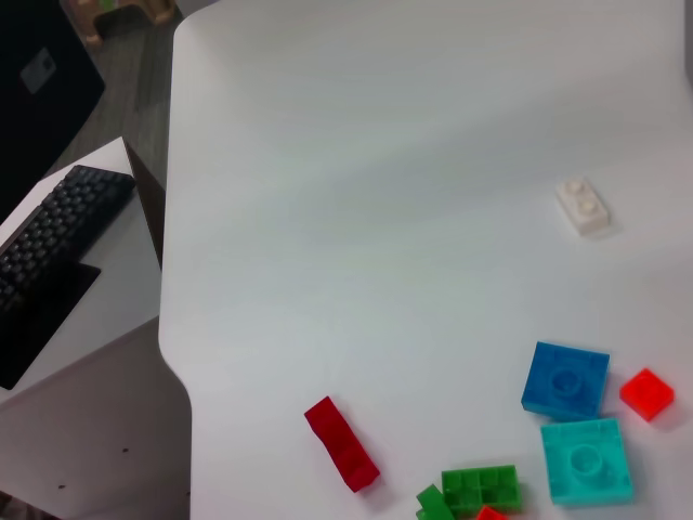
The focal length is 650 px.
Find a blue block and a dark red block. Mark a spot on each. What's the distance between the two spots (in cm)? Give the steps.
Blue block: pixel (565, 379), depth ≈ 29.2 cm
Dark red block: pixel (340, 442), depth ≈ 31.4 cm
Offset in the image plane ≈ 10.6 cm
Depth offset = 31.4 − 29.2 = 2.2 cm
Distance = √(offset in the image plane² + depth offset²) = √(10.6² + 2.2²) = 10.8 cm
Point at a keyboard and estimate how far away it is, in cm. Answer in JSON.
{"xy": [54, 228], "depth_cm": 83.5}
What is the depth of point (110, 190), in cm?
85.0
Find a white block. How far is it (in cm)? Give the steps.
Pixel: (584, 206)
Edge pixels: (567, 216), (599, 197)
Apparent size = √((599 − 567)² + (216 − 197)²) = 37 px
True size ≈ 1.9 cm
Depth = focal length × true size ÷ apparent size = 650 × 1.9 ÷ 37 = 33.4 cm
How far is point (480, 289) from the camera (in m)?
0.346
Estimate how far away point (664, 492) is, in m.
0.260
